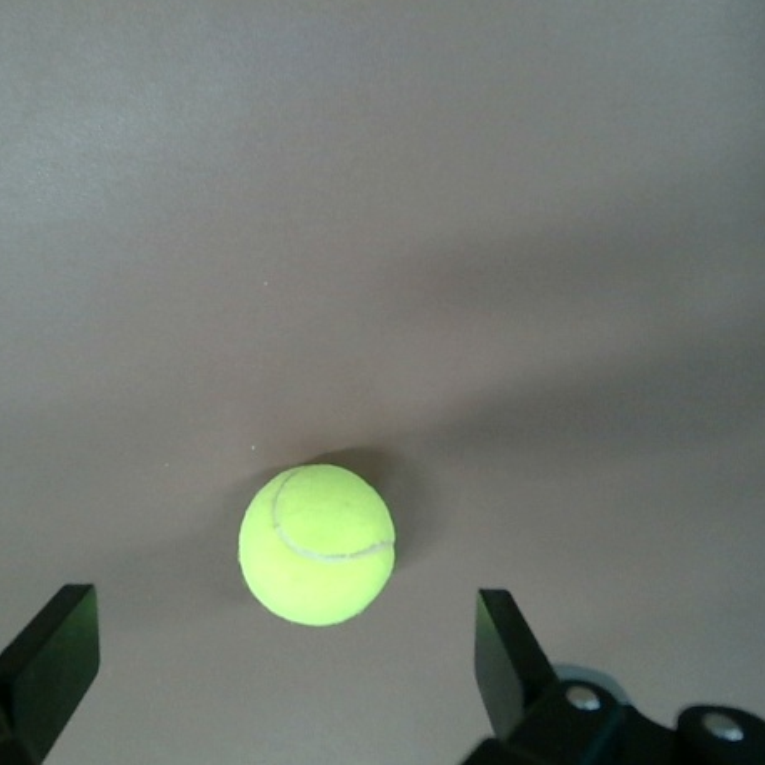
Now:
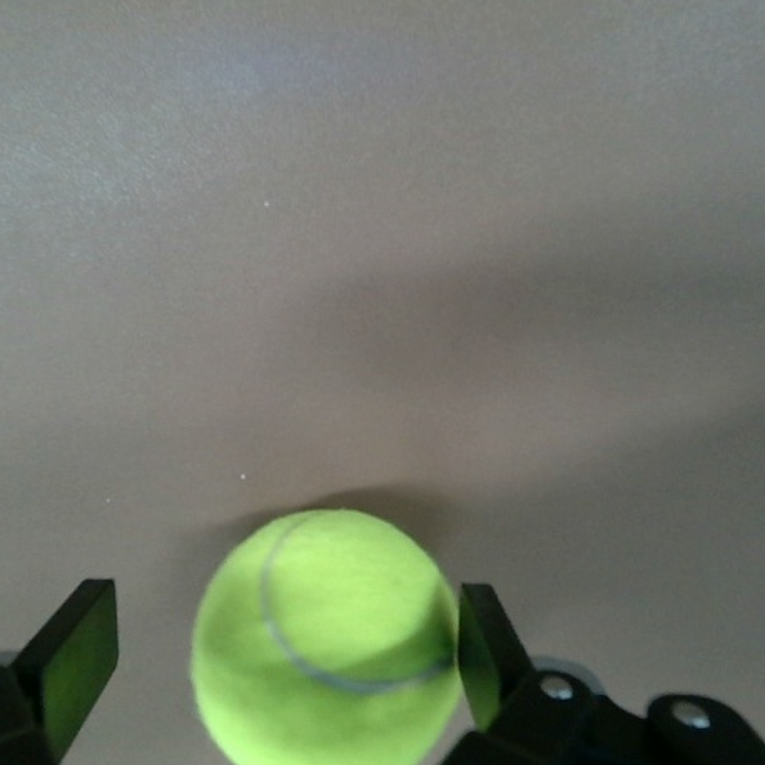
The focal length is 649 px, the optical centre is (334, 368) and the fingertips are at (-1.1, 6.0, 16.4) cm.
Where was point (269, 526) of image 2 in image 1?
[275, 477]
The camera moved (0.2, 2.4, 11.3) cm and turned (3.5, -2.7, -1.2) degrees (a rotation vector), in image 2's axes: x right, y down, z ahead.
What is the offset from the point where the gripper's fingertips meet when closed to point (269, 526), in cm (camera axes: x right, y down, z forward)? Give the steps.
In image 1: (275, 477)
Lens distortion: small
Corrected for the turn = (275, 477) rotated by (-3.5, 2.7, 1.2) degrees = (302, 517)
Disparity in x = 302 − 269 = 33 px
Pixels from centre = 302 − 334 = -32 px
Depth = (focal length × move right − pixels from centre × move ahead) ÷ disparity = (649 × 0.2 − (-32) × 11.3) ÷ 33 = (129.8 − (-361.6)) ÷ 33 = 491.4 ÷ 33 = 14.9 cm
Right of the camera = (x − centre x) × depth ÷ focal length = (269 − 334) × 14.9 ÷ 649 = -1.5 cm
Down from the camera = (y − centre y) × depth ÷ focal length = (526 − 368) × 14.9 ÷ 649 = 3.6 cm
From the fingertips = (right, down, depth) − fingertips = (-1.5, 3.6, 14.9) − (-1.1, 6.0, 16.4) = (-0.4, -2.4, -1.5) cm
Would closing now pinch that exact spot? no
